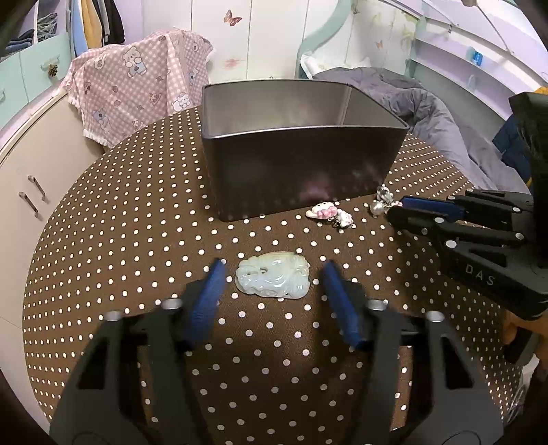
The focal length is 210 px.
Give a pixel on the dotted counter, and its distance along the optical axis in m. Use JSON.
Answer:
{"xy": [119, 239], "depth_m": 0.127}

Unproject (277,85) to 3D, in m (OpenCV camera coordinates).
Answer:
(0.002, -0.112, 0.163)

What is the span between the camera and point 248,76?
1328mm

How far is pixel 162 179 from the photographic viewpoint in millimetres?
170

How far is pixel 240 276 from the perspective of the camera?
11.7 cm

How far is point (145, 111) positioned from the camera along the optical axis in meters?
0.667

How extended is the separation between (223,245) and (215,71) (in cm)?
154.9

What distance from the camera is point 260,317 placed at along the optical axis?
0.350 ft

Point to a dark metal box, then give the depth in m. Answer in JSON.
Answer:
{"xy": [294, 177], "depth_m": 0.130}

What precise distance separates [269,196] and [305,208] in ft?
0.112

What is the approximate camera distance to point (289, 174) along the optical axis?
12.7 centimetres

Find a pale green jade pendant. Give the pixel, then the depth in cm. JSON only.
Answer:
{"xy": [273, 275], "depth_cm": 11.7}

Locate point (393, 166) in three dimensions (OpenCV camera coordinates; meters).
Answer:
(0.131, -0.050, 0.205)

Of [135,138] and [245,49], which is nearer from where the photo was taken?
[135,138]

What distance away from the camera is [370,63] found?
4.474ft

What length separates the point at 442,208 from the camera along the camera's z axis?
0.127m

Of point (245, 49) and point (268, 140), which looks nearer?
point (268, 140)

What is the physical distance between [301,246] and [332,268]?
0.033 meters

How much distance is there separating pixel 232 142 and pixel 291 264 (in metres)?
0.076

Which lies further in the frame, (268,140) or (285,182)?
(285,182)
